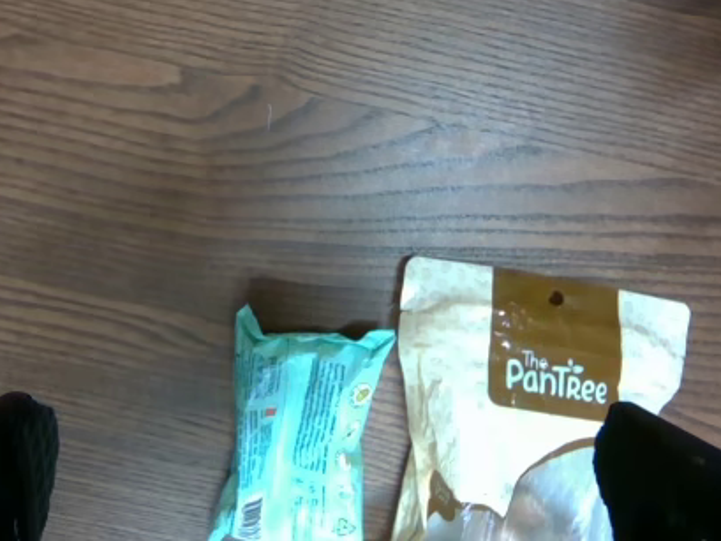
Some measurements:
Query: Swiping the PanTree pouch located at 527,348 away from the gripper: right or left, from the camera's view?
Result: right
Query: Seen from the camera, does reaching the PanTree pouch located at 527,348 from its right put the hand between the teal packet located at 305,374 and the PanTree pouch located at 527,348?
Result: no
